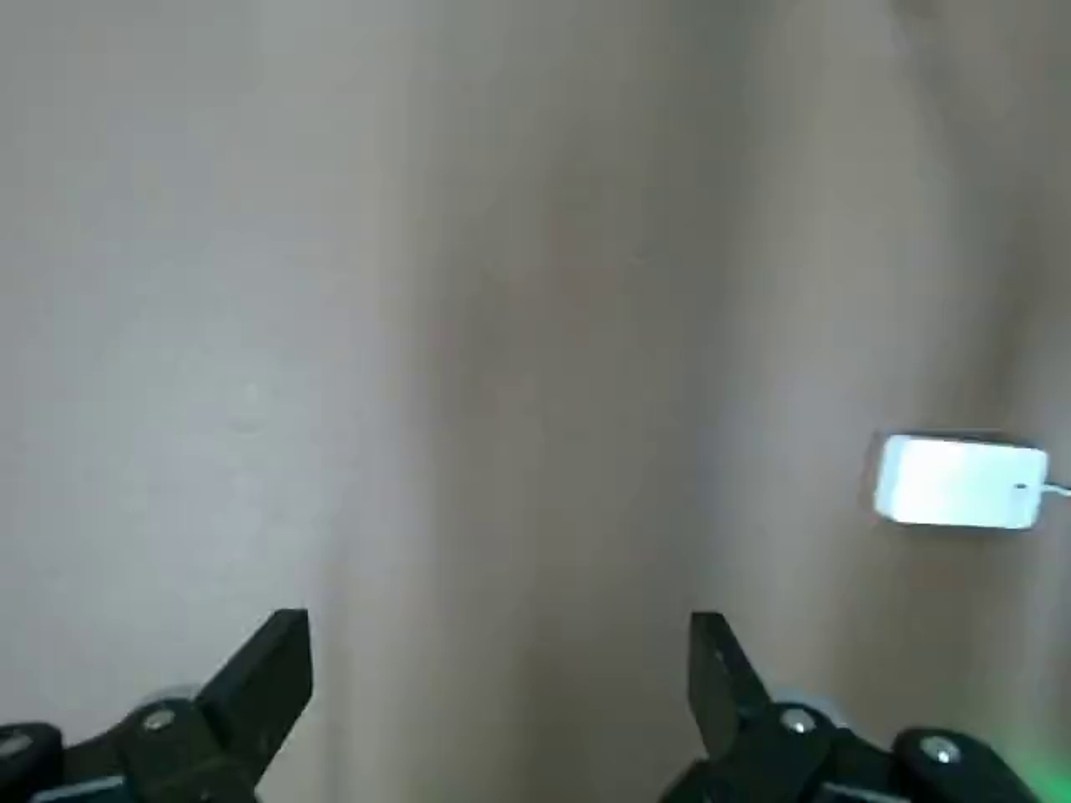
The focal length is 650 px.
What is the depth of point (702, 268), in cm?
59.2
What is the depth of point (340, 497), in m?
0.546
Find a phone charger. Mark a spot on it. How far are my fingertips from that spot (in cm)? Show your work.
Where the fingertips would meet: at (504, 621), depth ≈ 15.6 cm
Phone charger: at (934, 480), depth ≈ 65.8 cm
Forward = object depth - fingertip depth = 65.8 - 15.6 = 50.2 cm
Right of the fingertips ≈ 41.3 cm
Down from the fingertips ≈ 2.1 cm
Total distance = √(forward² + right² + down²) = √(50.2² + 41.3² + 2.1²) = 65.0 cm
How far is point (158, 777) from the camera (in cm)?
8.1
